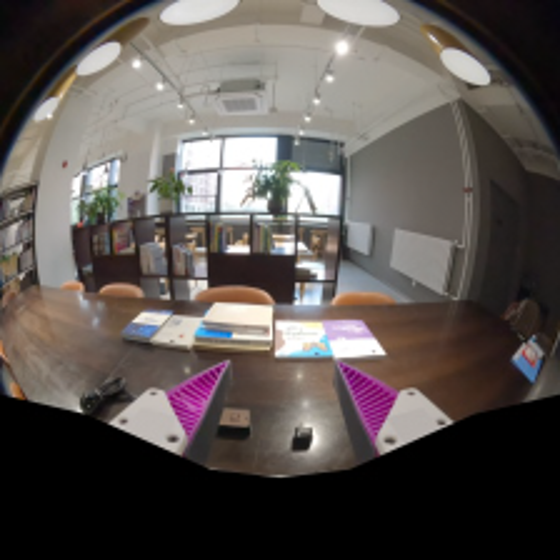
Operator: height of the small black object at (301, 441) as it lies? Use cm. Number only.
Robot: 3.3
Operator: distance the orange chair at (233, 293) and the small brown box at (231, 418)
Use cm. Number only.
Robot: 80.4
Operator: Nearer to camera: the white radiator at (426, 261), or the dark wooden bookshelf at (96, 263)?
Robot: dark wooden bookshelf
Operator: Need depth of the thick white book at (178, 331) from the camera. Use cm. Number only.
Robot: 77.0
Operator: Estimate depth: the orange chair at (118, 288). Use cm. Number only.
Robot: 113.3
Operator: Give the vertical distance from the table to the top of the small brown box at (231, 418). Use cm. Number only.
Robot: 3.5
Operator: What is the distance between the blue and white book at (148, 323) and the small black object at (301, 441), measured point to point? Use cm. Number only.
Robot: 73.1
